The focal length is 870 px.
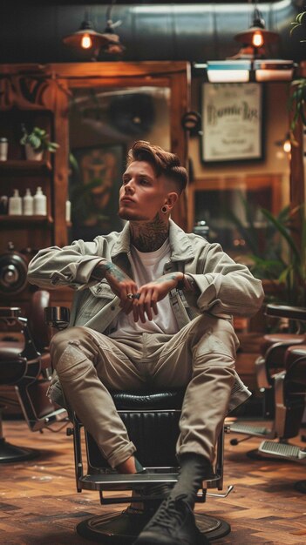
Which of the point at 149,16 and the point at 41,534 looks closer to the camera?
the point at 41,534

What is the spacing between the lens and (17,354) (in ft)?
13.4

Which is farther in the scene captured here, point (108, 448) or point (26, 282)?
point (26, 282)

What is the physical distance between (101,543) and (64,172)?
399 cm

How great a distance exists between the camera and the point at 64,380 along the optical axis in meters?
2.41

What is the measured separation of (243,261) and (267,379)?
92.9 inches

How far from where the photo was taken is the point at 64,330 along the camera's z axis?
2506mm

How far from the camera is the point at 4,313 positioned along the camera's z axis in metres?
4.12

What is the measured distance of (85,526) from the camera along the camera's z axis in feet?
8.62

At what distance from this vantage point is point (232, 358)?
2.44m

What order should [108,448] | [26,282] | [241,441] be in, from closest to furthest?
[108,448] < [241,441] < [26,282]

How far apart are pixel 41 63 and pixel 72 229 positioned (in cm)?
120

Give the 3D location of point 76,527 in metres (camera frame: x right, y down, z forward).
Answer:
(-0.23, 0.78, 2.66)

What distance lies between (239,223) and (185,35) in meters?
1.67

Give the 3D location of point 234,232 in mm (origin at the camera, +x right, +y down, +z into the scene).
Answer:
(656, -328, 7074)

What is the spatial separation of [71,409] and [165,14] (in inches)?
165

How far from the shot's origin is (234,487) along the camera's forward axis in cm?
340

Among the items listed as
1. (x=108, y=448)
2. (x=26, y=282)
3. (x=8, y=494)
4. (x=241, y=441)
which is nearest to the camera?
(x=108, y=448)

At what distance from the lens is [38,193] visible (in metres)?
6.09

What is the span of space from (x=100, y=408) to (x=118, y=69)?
4172mm

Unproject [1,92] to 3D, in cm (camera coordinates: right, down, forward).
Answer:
(-106, -126, 609)

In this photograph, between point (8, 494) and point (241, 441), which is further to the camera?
point (241, 441)

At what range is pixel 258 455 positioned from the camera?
416 cm
